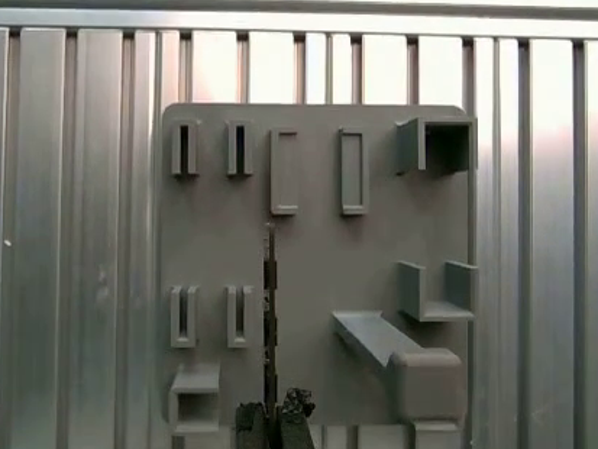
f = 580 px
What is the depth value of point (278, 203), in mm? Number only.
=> 378
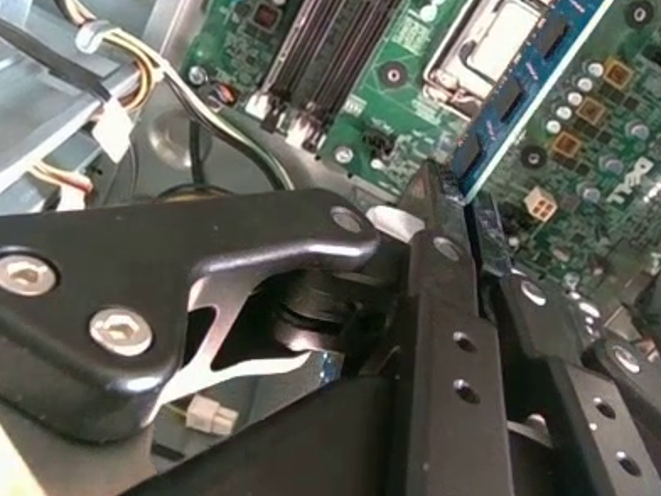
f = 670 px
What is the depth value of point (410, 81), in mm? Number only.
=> 290
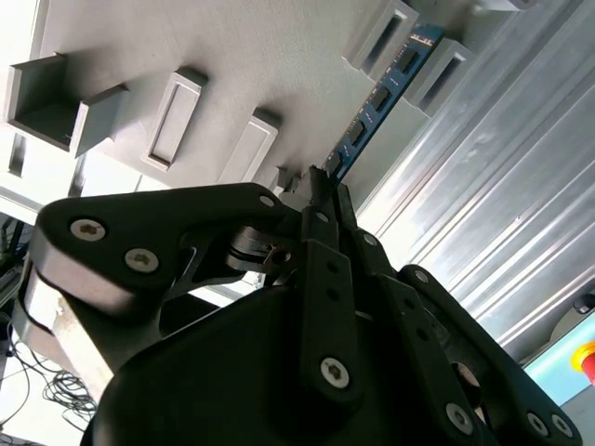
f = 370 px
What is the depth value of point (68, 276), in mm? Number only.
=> 71
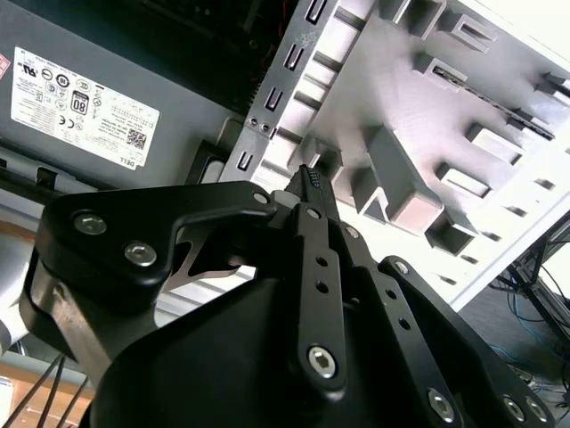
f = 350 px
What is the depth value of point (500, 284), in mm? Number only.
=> 1468
